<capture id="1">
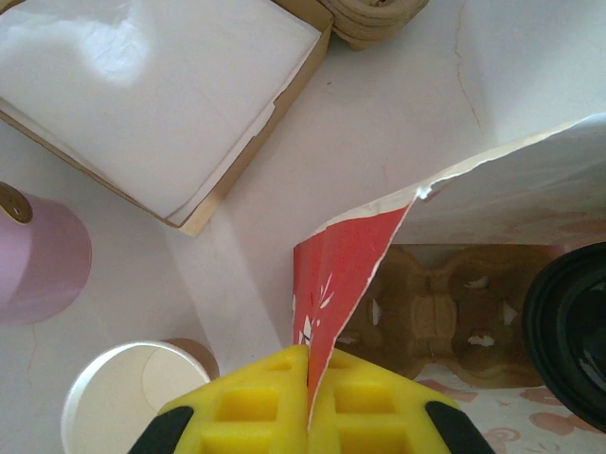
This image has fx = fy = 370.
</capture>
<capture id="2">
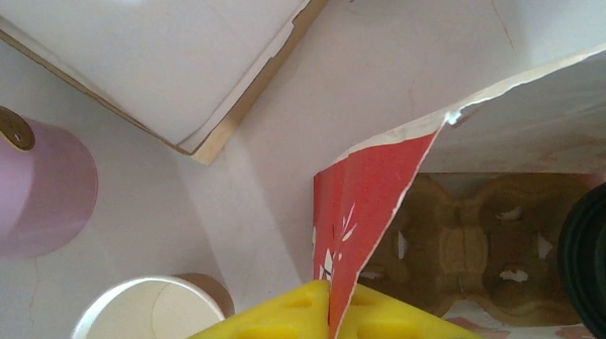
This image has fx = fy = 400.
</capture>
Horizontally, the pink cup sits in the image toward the left.
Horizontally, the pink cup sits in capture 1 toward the left.
